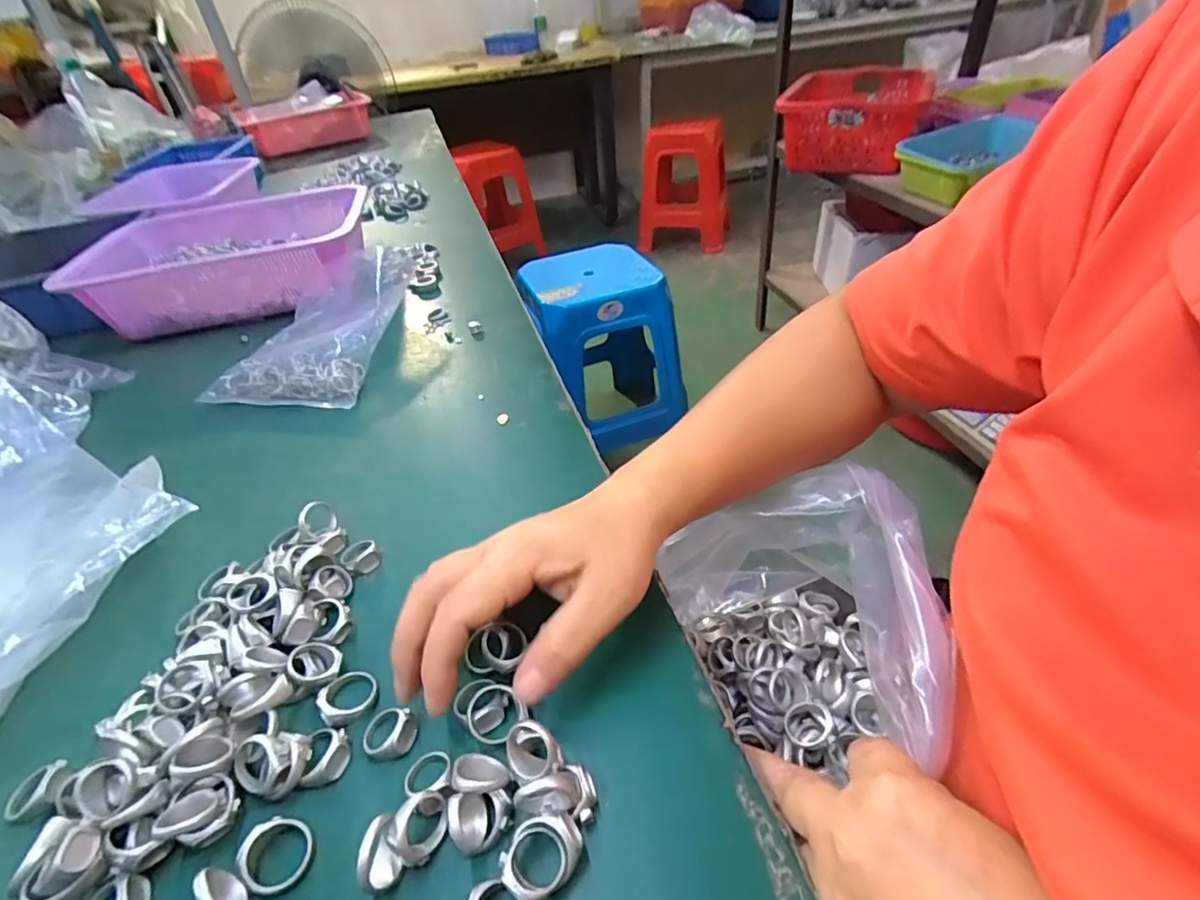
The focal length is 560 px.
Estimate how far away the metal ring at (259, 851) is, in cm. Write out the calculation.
Edges: (274, 816), (274, 896)
Physical span ≈ 3.2 cm
Span in the image = 896 - 816 = 80 px
Depth = focal length · physical span / span in the image = 560 · 3.2 / 80 = 22.4 cm
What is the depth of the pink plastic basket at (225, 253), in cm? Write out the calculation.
Edges: (44, 286), (361, 226)
Physical span ≈ 40.2 cm
Span in the image = √((361 - 44)² + (286 - 226)²) = 323 px
Depth = focal length · physical span / span in the image = 560 · 40.2 / 323 = 69.7 cm
